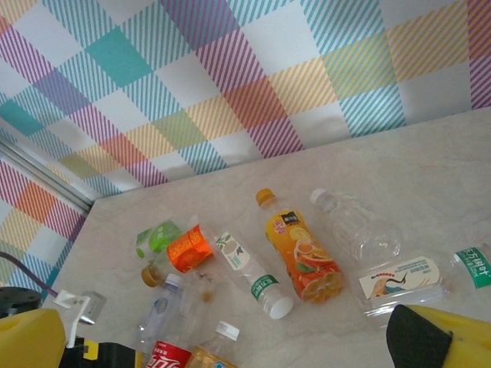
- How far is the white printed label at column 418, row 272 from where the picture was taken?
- 34.1 centimetres
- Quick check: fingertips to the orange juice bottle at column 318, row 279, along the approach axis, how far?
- 24.8 centimetres
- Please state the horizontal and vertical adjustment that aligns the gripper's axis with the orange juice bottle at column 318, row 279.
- 11.6 centimetres to the right; 19.0 centimetres down
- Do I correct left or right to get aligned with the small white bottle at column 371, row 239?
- Right
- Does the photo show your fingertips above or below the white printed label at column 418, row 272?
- Below
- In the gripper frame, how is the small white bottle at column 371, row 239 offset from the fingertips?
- 17.6 centimetres to the right; 13.9 centimetres down; 25.9 centimetres forward
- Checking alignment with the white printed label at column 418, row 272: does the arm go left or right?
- Right
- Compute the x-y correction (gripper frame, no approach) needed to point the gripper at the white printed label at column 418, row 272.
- 20.5 centimetres to the right; 14.6 centimetres down
